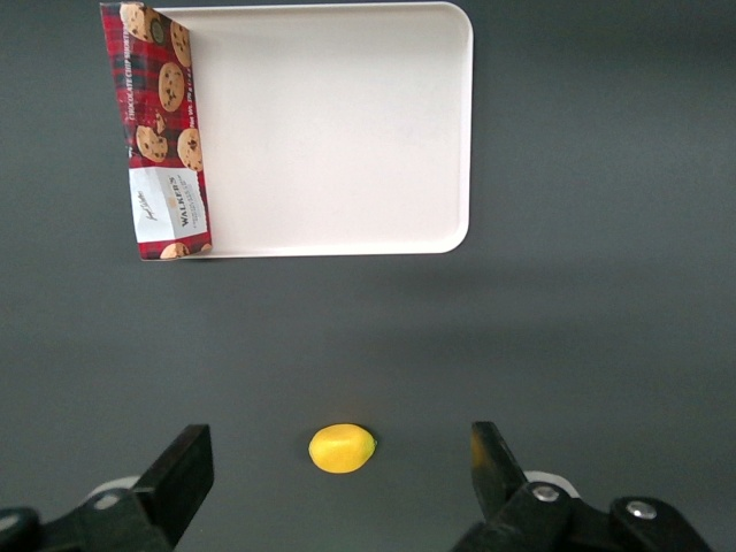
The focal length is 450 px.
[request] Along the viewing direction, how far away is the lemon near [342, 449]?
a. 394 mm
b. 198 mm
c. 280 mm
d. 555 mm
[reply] d. 555 mm
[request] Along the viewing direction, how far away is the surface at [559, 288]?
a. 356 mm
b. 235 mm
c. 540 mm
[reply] c. 540 mm
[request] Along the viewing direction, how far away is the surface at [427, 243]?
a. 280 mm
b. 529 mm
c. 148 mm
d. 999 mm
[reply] b. 529 mm
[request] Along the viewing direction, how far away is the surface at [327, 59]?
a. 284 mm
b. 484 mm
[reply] b. 484 mm
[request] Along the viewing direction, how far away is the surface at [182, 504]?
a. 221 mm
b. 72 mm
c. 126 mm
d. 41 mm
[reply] c. 126 mm
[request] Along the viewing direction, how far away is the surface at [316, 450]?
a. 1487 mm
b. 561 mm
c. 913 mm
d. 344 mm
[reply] b. 561 mm
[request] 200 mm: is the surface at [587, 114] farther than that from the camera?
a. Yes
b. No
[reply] a. Yes
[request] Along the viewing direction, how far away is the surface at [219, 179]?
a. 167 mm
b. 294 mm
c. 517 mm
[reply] c. 517 mm
